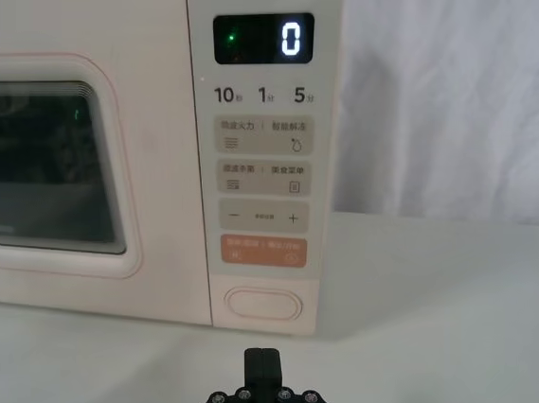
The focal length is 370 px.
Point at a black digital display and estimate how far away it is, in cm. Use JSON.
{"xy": [257, 38], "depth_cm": 19.5}
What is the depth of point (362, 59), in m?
0.487
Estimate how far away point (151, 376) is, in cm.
27.2
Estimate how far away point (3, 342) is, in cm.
30.2
